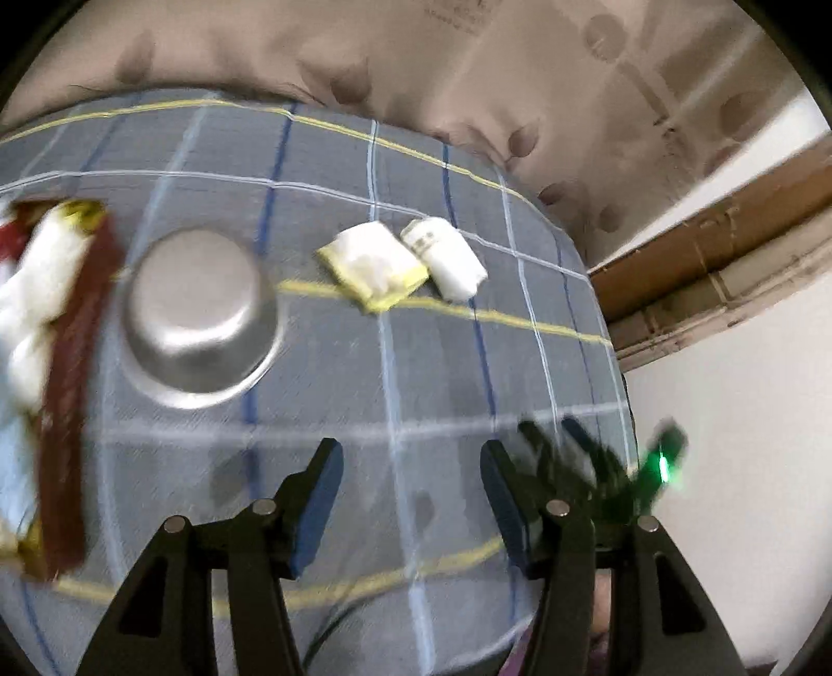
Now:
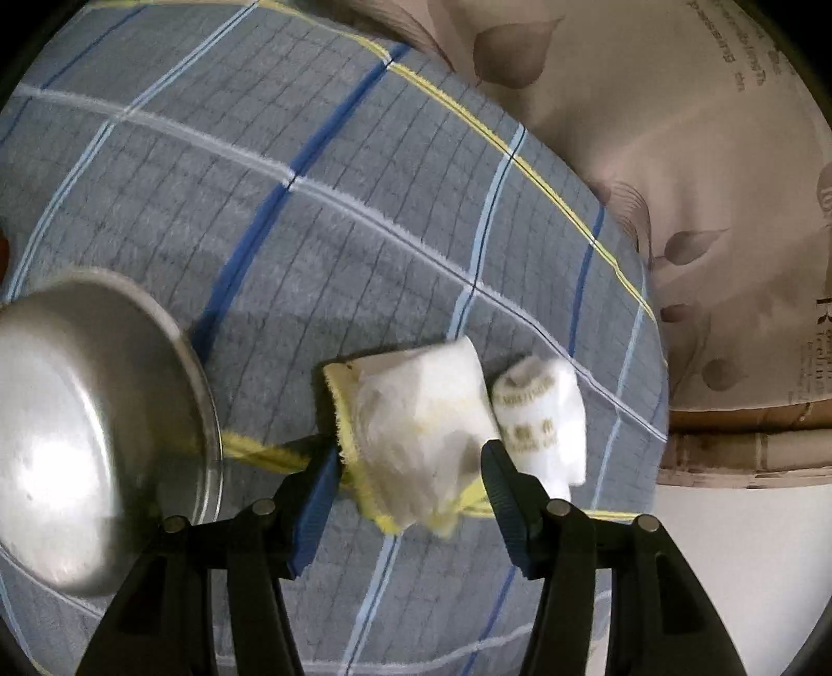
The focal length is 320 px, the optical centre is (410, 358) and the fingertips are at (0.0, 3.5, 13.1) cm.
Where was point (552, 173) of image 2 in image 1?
[403, 138]
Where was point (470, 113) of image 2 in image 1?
[342, 126]
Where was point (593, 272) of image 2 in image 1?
[454, 181]
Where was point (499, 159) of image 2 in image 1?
[367, 144]
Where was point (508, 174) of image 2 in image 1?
[375, 149]
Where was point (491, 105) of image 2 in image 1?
[351, 117]
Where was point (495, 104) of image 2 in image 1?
[354, 115]
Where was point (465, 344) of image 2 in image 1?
[378, 223]
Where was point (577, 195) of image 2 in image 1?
[424, 144]
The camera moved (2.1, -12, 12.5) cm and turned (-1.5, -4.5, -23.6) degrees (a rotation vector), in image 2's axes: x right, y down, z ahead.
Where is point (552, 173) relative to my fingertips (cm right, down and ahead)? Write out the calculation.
Same point in image 1: (403, 138)
Lens distortion: too large to triangulate
Depth ≈ 19.9 cm
Right of the camera ≈ 10.9 cm
Down from the camera ≈ -14.3 cm
From the fingertips = (right, down, depth) − fingertips = (10.9, -14.3, 19.9) − (0.0, 3.5, 13.1) = (10.9, -17.8, 6.8) cm
Is that point where the fingertips would close? no
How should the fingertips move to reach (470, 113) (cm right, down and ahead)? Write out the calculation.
Same point in image 1: (342, 126)
Lens distortion: too large to triangulate
Depth ≈ 16.2 cm
Right of the camera ≈ 4.0 cm
Down from the camera ≈ -16.2 cm
From the fingertips = (right, down, depth) − fingertips = (4.0, -16.2, 16.2) − (0.0, 3.5, 13.1) = (4.0, -19.7, 3.1) cm
Is that point where the fingertips would close? no
